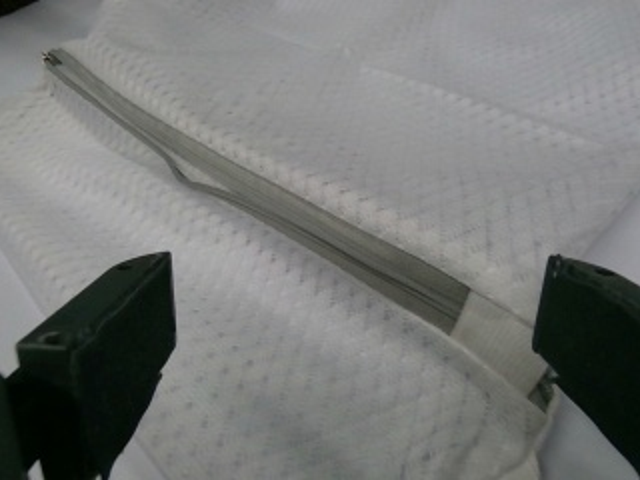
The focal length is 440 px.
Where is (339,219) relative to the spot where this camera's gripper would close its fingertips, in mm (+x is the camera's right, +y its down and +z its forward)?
(-1, -13, 26)

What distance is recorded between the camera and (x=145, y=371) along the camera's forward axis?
7.8cm

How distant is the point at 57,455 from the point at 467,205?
11.9 centimetres

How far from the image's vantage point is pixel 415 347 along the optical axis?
0.129 m

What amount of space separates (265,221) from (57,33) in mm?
255

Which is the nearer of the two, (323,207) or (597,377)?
(597,377)

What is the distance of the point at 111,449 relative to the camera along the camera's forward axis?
67 millimetres

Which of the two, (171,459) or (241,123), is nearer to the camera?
(171,459)

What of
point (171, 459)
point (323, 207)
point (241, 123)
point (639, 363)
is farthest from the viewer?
point (241, 123)

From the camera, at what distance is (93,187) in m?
0.189

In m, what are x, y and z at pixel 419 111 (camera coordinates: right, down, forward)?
(0.044, -0.058, 0.195)

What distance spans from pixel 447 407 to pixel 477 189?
6.9 cm

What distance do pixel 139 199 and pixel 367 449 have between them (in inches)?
5.20

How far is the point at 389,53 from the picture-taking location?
229 mm

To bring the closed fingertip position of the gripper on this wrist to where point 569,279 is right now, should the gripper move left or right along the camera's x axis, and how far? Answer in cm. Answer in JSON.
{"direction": "right", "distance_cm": 3.9}

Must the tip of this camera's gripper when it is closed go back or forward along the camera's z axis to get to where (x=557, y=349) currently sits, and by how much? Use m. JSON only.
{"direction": "back", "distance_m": 0.028}

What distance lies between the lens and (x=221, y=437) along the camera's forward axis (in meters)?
0.117

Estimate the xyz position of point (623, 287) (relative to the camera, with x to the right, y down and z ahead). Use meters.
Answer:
(0.051, 0.008, 0.074)

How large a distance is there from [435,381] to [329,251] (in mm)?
53

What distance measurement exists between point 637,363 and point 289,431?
0.083m

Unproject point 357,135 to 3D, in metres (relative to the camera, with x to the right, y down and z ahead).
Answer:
(0.015, -0.044, 0.183)

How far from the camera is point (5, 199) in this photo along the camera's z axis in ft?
0.625

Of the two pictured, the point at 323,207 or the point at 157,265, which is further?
the point at 323,207

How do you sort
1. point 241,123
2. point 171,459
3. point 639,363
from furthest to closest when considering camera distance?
point 241,123
point 171,459
point 639,363

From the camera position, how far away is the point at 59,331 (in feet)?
0.201

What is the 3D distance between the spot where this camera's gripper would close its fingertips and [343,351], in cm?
3.2

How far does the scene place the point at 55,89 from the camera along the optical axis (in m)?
0.232
